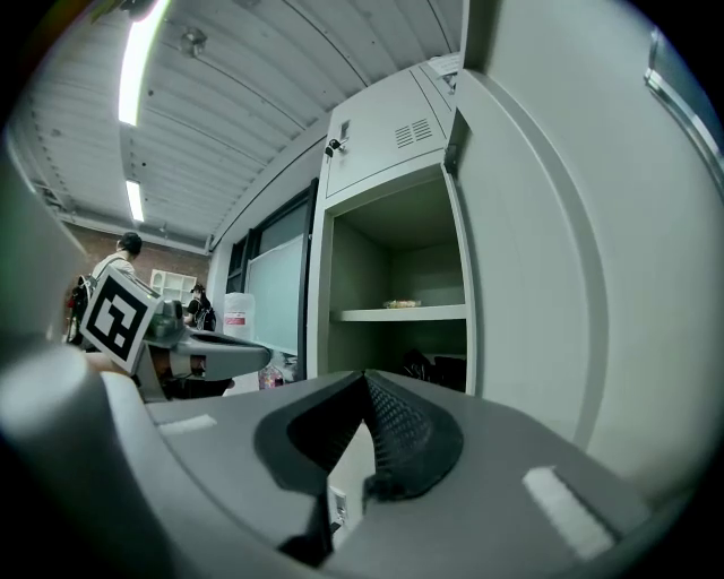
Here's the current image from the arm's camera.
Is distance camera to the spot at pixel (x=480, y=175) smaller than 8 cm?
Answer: no
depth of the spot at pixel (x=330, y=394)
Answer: 7.5 cm
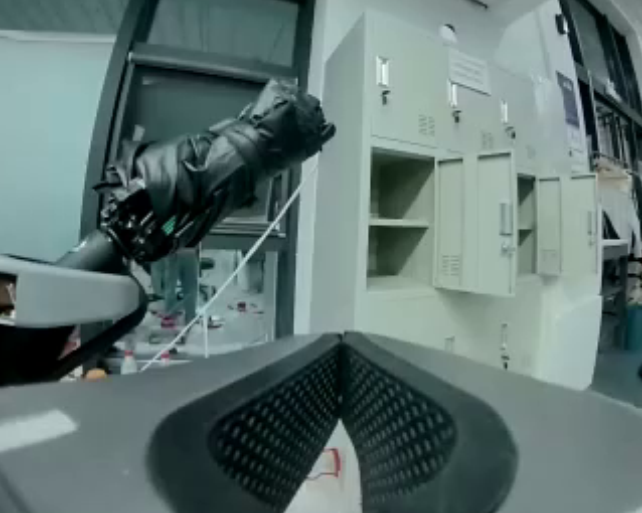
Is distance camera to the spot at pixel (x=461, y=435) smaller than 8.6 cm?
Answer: yes
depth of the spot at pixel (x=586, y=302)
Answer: 122.0 cm
